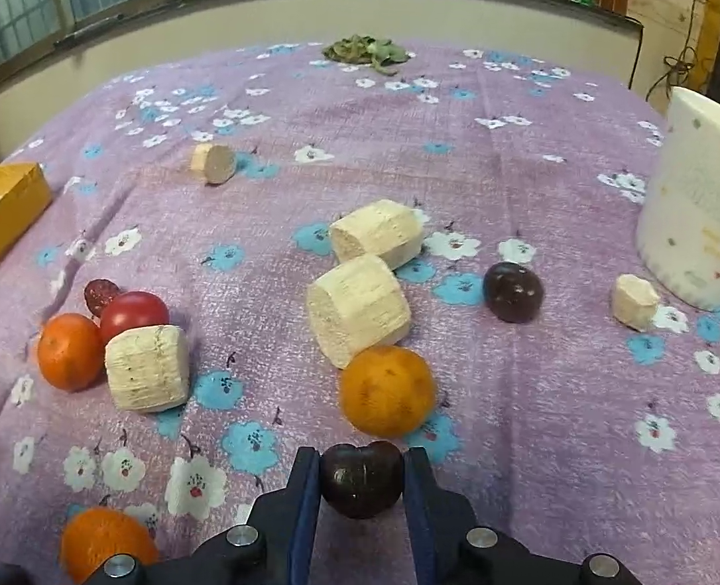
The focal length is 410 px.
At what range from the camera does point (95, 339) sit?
0.493 ft

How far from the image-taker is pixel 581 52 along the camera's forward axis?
0.97 metres

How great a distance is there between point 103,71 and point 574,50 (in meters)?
1.60

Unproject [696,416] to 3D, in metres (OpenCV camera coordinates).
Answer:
(0.153, 0.049, 0.131)

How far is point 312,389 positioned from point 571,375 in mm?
107

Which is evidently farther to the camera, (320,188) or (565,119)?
(565,119)

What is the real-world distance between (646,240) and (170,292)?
26.3 centimetres

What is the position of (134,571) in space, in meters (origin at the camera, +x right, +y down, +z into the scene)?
(-0.044, 0.051, 0.055)

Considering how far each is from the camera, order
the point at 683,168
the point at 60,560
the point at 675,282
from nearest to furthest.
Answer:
1. the point at 60,560
2. the point at 683,168
3. the point at 675,282

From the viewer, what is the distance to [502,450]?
5.16 inches

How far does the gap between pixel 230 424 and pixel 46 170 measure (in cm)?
41.7

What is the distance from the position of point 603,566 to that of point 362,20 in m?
1.31

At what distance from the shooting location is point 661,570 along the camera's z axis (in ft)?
0.30

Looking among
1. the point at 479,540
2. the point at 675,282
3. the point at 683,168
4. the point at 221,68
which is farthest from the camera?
the point at 221,68

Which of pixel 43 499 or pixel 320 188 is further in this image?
pixel 320 188

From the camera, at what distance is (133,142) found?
1.130 ft

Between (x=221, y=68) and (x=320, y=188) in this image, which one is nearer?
(x=320, y=188)

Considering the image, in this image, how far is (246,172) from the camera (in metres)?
0.27

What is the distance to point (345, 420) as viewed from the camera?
143 millimetres

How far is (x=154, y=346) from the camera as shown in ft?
0.43

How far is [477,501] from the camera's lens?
0.12 m

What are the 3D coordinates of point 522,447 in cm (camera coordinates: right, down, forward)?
(5.9, 5.4, 13.1)

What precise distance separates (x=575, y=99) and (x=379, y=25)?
880 millimetres
